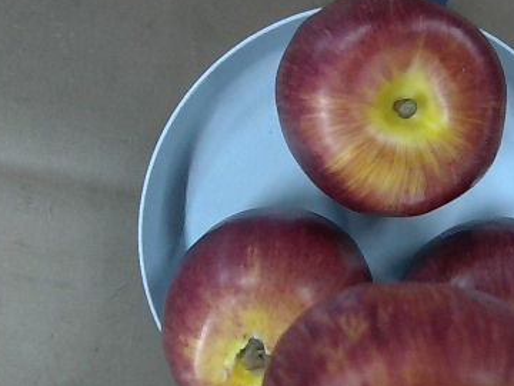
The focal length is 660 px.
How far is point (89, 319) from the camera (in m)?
0.282
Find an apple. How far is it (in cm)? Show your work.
Pixel: (391, 86)
Opposite edges: (276, 101), (506, 101)
Apparent span = 506 - 276 = 230 px
True span: about 7.5 cm
Depth = focal length * true span / apparent span = 660 * 7.5 / 230 = 21.5 cm
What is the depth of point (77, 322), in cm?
28.2
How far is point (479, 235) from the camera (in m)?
0.232
